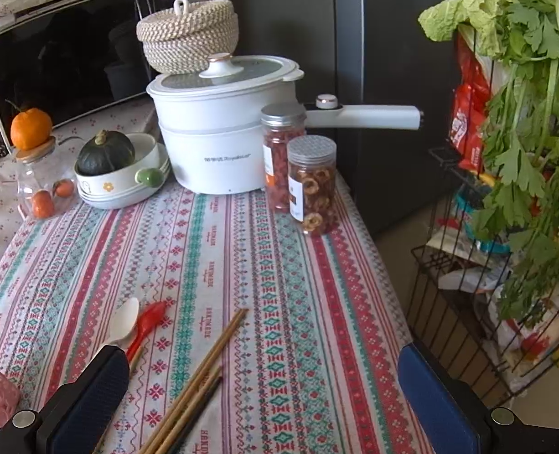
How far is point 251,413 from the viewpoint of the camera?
0.866 ft

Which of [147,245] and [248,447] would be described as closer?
[248,447]

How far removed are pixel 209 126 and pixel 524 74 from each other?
15.17 inches

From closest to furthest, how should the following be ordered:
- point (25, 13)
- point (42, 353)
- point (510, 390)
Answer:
point (42, 353) → point (510, 390) → point (25, 13)

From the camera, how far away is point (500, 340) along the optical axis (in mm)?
367

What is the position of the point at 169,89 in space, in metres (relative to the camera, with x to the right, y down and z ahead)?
(-0.155, -0.199, 0.438)

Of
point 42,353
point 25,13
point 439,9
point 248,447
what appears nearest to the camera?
point 248,447

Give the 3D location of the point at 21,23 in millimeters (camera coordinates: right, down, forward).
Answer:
(-486, -405, 411)

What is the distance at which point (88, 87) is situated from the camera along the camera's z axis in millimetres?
585

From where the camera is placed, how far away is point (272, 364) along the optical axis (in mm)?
304

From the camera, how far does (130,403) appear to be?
0.882ft

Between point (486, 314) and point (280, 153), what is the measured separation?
0.37m

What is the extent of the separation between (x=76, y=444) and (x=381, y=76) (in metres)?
0.69

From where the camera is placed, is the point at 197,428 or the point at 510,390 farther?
the point at 510,390

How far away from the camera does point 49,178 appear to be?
0.52 meters

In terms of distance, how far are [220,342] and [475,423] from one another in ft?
0.95

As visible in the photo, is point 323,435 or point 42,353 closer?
point 323,435

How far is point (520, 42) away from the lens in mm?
146

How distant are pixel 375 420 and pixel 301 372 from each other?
0.280 feet

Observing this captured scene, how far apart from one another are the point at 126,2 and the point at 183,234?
516 mm

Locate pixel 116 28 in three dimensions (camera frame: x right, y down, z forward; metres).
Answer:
(-0.333, -0.422, 0.553)

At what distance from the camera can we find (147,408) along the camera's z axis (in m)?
0.27

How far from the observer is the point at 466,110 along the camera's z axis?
363 millimetres
